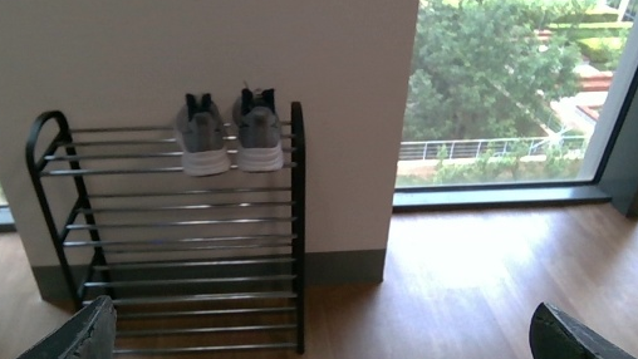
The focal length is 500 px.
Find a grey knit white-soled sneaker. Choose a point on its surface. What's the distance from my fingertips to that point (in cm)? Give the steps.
Where the fingertips would meet: at (322, 315), depth ~ 10.0 cm
Grey knit white-soled sneaker: at (200, 124), depth ~ 79.9 cm
Ahead = object depth - fingertip depth = 79.9 - 10.0 = 69.9 cm
Right of the fingertips ~ -14.0 cm
Down from the fingertips ~ -14.7 cm
Straight-line distance = sqrt(ahead**2 + right**2 + down**2) = sqrt(69.9**2 + (-14.0)**2 + (-14.7)**2) = 72.8 cm
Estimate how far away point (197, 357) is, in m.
1.062
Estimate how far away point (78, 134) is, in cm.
93.0
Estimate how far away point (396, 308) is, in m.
1.187
